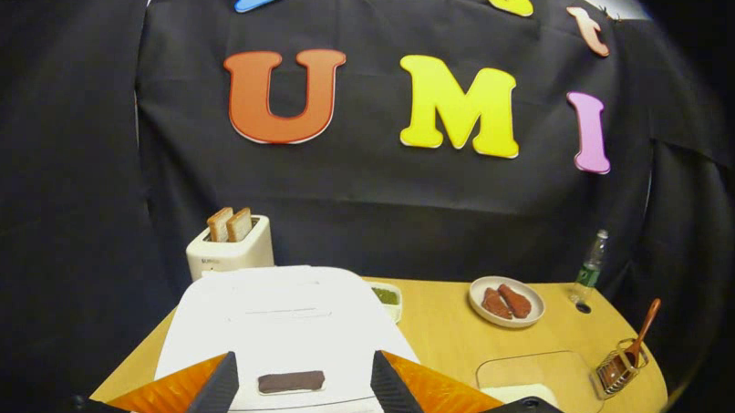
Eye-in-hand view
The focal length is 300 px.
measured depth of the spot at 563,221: 75.9 cm
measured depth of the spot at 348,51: 64.2 cm
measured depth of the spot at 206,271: 41.8 cm
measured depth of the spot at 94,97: 41.1 cm
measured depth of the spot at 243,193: 68.3 cm
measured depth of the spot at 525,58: 64.0 cm
